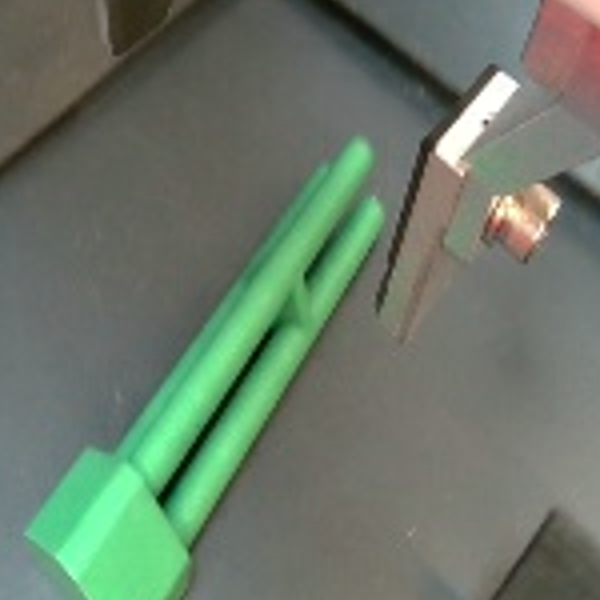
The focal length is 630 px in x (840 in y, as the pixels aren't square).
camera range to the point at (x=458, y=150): 113 mm
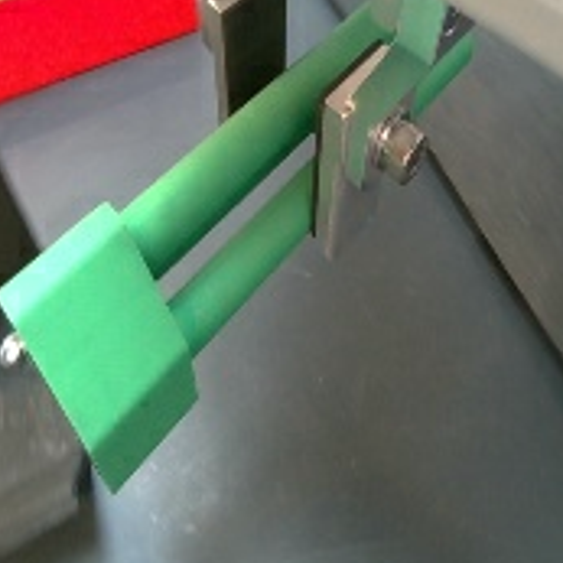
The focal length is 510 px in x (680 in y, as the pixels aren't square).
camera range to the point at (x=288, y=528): 205 mm
